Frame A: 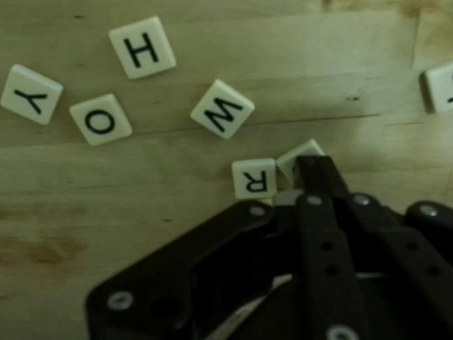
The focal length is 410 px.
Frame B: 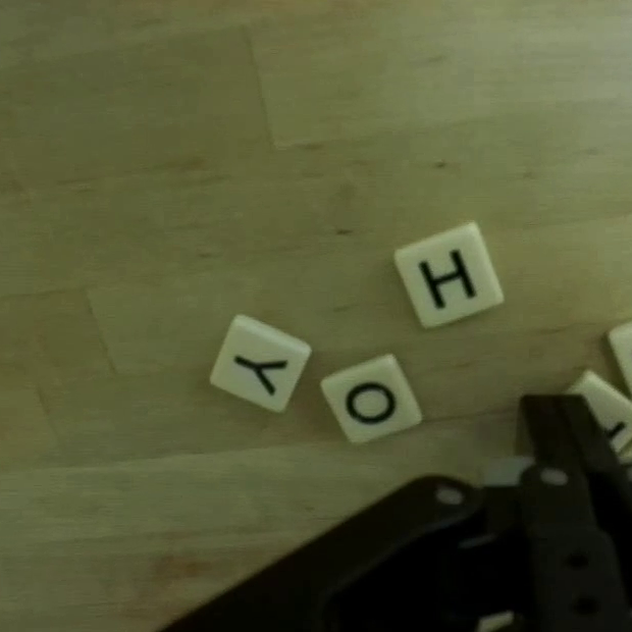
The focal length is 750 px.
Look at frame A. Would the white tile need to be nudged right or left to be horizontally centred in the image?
Right.

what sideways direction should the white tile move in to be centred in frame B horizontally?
Left.

